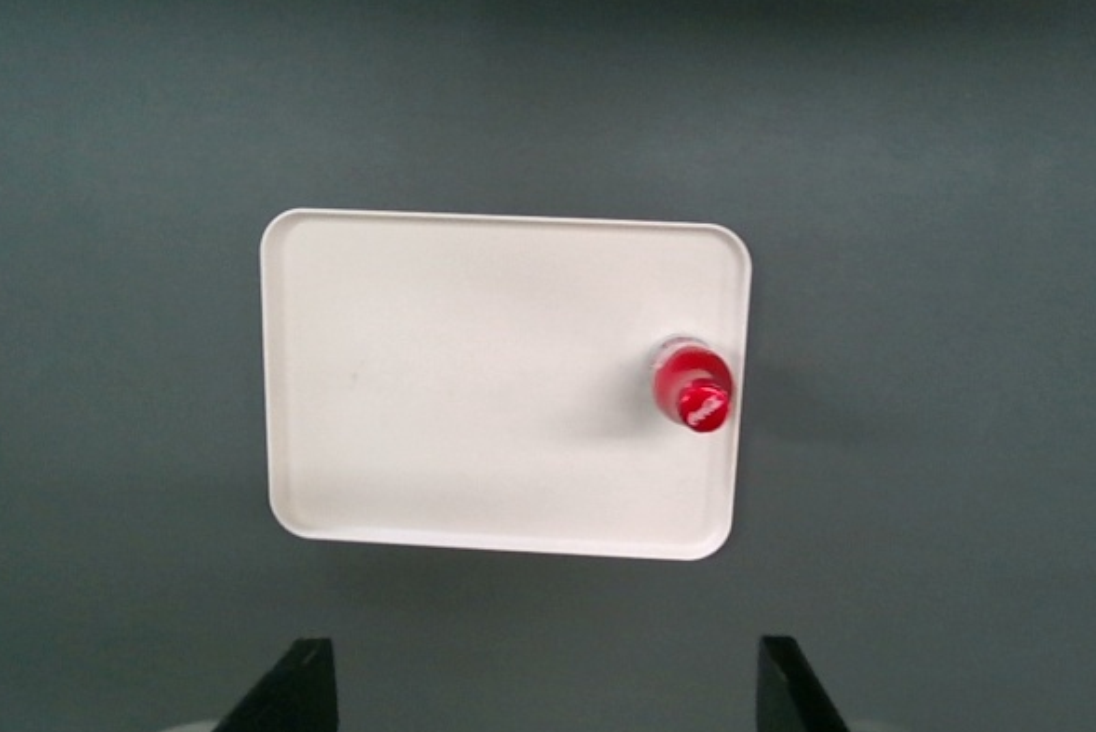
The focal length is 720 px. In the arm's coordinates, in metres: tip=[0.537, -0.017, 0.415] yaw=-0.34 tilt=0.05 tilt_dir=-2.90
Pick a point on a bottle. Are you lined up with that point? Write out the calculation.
Bottle: pixel (693, 379)
Going straight down, the gripper lands at: (595, 387)
Error right in the image ≈ 0.064 m
Error up in the image ≈ 0.022 m
Image right, in the arm's axes = (cos(yaw), sin(yaw)) = (cos(-0.34), sin(-0.34)) = (0.943, -0.333)
Image up, in the arm's axes = (-sin(yaw), cos(yaw)) = (0.333, 0.943)
Move = error right · image right + error up · image up = 0.064 · (0.943, -0.333) + 0.022 · (0.333, 0.943) = (0.068, -0.001) m
Goal = tip + move = (0.537, -0.017) + (0.068, -0.001) = (0.605, -0.018) m
Length of the move = √(0.068² + (-0.001)²) = 0.068 m
Lined up (within 0.02 m)? 0.068 ≥ 0.02, so no
